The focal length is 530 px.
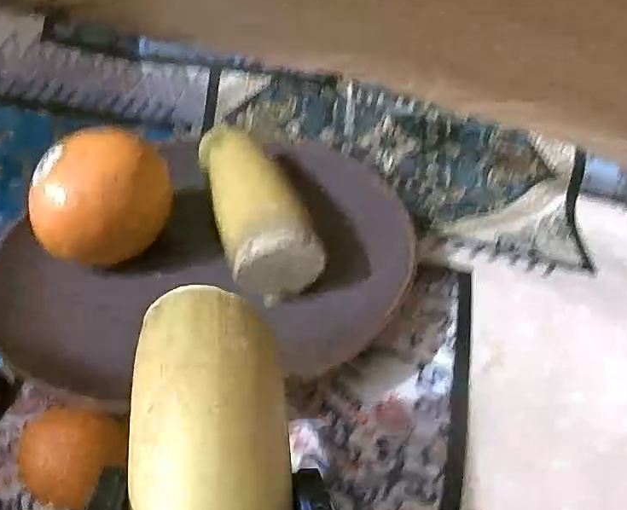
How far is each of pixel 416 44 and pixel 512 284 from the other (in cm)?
16.4

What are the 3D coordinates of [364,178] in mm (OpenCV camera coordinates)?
(26, -39, 265)

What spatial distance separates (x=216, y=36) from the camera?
0.342m

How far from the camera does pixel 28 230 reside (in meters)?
0.239

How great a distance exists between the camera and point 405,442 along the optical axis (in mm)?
169

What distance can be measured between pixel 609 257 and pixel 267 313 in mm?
200

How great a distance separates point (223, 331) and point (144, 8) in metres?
0.311

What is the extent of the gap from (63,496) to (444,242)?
0.681 ft

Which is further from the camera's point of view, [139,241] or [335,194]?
[335,194]

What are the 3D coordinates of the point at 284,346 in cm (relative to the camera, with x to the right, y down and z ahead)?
(-1.0, 3.3, 19.0)

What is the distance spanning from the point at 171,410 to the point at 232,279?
125 millimetres

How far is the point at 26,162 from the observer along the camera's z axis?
31.2 centimetres

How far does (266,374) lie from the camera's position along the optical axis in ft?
0.384

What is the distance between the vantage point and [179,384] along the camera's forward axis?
0.106 m

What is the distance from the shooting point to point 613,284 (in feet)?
0.804

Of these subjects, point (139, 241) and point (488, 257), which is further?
point (488, 257)

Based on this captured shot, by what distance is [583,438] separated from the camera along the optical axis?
170 millimetres

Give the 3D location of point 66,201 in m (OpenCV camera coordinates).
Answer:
(-0.101, -0.025, 0.202)

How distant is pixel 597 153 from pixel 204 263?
0.784ft

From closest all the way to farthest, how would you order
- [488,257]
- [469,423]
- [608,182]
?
[469,423] < [488,257] < [608,182]

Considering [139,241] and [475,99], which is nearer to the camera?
[139,241]

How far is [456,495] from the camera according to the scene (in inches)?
6.00

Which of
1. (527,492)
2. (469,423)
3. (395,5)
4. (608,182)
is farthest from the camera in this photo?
(395,5)
